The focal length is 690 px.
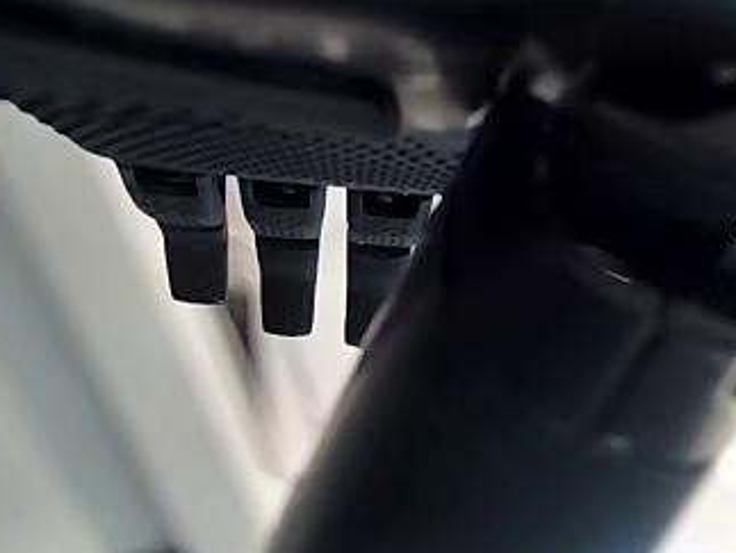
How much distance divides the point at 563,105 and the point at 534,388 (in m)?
0.022

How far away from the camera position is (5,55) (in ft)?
0.188

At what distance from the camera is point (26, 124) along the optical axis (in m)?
0.259

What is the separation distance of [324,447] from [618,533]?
1.09 inches

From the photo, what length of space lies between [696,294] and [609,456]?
1.4 centimetres

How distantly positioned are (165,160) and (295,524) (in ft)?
0.148

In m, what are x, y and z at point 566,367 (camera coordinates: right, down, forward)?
(0.015, 0.007, 0.052)

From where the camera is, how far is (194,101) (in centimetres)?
5.9

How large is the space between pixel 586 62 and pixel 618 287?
0.017m

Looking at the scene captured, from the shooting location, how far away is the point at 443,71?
0.054 m

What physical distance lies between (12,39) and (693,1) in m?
0.048

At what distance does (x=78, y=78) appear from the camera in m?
0.059

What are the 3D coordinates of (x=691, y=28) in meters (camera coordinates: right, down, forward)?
(0.022, -0.017, 0.049)

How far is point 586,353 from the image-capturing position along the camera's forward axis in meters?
0.051

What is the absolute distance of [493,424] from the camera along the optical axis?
2.16 inches

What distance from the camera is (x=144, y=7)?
0.051m

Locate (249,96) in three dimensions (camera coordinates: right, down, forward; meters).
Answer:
(-0.009, -0.014, 0.058)

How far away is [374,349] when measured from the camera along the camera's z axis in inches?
2.44
